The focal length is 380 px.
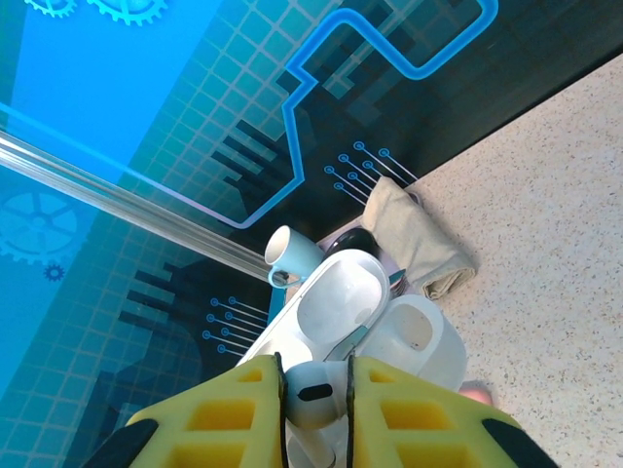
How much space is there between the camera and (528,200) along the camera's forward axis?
0.474 metres

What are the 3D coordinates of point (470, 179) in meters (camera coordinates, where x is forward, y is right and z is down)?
(0.565, 0.235, -0.086)

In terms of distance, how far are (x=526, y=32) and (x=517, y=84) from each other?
0.228 ft

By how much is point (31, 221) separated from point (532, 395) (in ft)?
2.597

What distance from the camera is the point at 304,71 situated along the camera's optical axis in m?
0.528

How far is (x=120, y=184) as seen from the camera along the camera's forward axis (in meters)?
0.755

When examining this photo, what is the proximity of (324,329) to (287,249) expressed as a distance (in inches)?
23.91

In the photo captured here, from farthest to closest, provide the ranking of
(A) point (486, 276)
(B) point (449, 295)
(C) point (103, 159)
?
1. (C) point (103, 159)
2. (B) point (449, 295)
3. (A) point (486, 276)

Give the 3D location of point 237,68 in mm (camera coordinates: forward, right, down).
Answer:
(534, -107, -238)

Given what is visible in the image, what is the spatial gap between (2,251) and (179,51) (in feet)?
1.443

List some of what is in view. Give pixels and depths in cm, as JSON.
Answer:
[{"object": "case", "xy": [414, 336], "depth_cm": 10.7}, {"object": "white earbud", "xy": [313, 398], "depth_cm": 8.4}]

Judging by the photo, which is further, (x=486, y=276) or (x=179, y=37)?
(x=179, y=37)

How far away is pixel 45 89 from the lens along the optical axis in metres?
0.589

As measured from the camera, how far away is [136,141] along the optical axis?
2.169 ft

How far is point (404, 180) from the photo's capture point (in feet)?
2.208

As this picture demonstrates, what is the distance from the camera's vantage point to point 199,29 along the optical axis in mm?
495

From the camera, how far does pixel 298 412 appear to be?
0.084m
